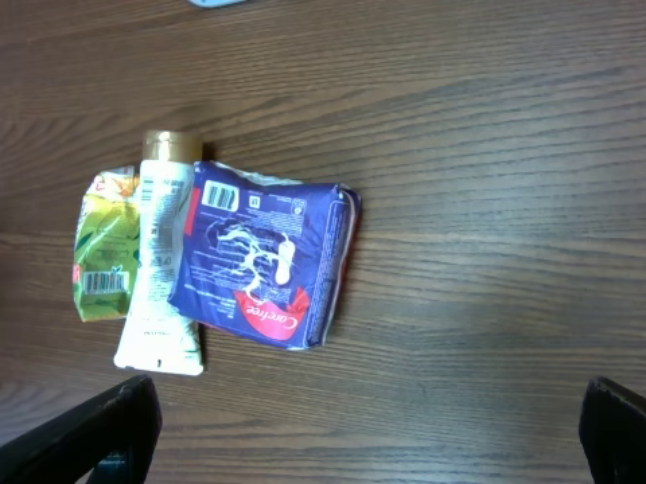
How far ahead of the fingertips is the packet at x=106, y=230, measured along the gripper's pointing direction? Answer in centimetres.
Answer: 26.6 cm.
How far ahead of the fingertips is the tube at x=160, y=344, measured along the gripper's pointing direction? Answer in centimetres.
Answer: 23.4 cm.
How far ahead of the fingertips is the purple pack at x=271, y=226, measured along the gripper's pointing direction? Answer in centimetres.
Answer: 22.2 cm.
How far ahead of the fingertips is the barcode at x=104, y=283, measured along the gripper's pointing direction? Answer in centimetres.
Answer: 24.9 cm.
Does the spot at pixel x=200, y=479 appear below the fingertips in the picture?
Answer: Yes.
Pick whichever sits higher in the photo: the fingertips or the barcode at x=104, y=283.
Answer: The barcode at x=104, y=283.
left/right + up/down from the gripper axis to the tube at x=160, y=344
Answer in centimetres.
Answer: Left by 18.2 cm, then down by 17.0 cm.
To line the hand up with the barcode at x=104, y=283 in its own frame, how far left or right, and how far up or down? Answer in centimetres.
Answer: Left by 22.7 cm, then down by 11.7 cm.
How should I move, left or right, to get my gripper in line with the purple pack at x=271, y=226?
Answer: Left.
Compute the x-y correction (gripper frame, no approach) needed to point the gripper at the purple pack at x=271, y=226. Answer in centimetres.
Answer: Left by 7.2 cm, then down by 5.2 cm.
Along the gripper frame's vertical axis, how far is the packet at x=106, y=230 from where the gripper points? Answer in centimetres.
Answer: Down by 7.5 cm.
